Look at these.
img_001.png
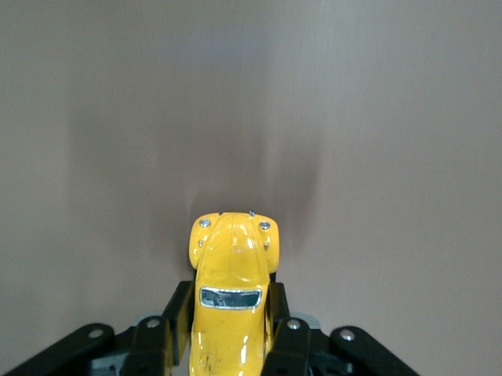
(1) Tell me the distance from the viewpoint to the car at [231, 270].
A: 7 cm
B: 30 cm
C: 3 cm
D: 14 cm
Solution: D
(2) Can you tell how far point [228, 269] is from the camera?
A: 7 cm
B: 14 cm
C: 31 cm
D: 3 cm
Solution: B
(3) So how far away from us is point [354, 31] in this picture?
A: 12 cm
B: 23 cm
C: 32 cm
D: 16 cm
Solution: D
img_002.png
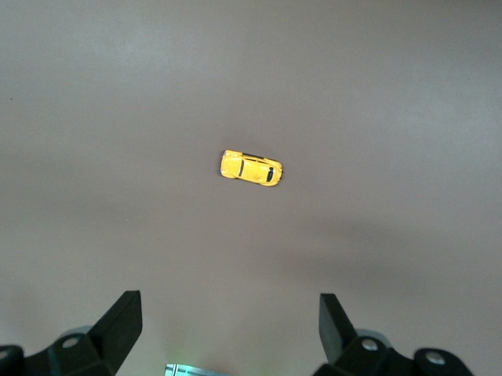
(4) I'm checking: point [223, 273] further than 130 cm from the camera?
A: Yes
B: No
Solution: B
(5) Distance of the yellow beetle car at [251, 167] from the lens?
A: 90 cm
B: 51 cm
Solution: B
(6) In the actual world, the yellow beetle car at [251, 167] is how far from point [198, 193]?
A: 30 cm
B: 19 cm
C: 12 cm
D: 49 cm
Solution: C
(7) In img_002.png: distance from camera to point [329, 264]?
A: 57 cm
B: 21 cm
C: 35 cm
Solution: A
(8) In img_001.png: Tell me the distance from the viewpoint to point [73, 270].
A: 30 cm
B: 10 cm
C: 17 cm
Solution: C
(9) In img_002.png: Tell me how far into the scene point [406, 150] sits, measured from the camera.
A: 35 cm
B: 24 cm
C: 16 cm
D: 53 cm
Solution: D
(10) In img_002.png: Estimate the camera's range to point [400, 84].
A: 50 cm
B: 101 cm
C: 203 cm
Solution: A
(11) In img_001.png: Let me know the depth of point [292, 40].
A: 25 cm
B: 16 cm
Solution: B
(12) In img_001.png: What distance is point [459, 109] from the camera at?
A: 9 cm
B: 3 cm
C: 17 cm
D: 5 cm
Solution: C
